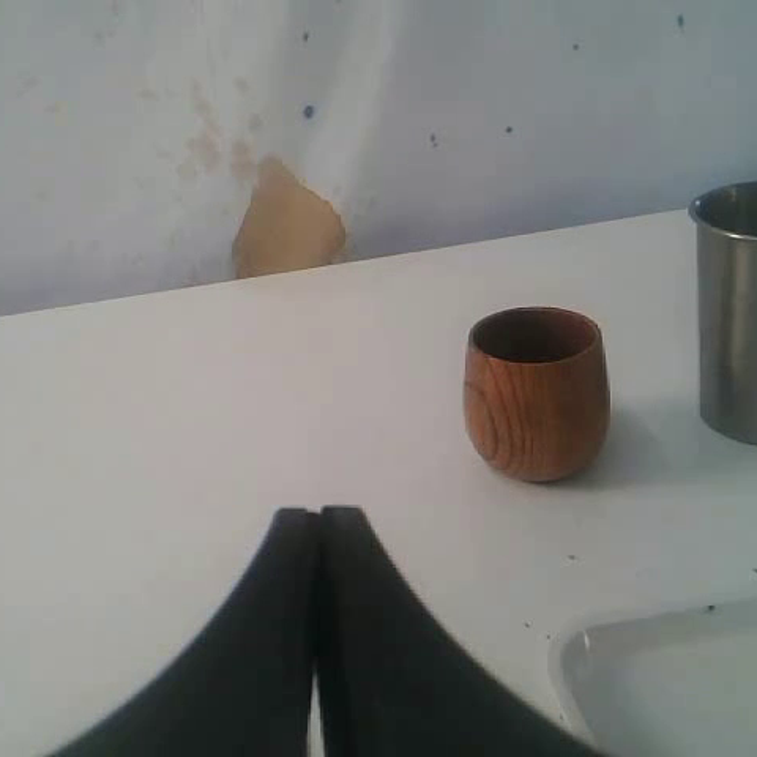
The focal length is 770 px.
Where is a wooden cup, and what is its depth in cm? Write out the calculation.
Position in the image: (536, 395)
Opposite edges: (536, 306), (536, 481)
Size in pixels = 481 - 306 = 175 px
Actual size ~ 9.4 cm
Depth = focal length * actual size / size in pixels = 770 * 9.4 / 175 = 41.4 cm
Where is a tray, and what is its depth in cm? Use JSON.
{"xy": [576, 661], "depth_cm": 31.2}
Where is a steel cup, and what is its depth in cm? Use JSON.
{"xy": [756, 317], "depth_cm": 37.5}
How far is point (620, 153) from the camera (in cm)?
73.7
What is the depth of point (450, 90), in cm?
70.1
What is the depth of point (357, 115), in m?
0.707
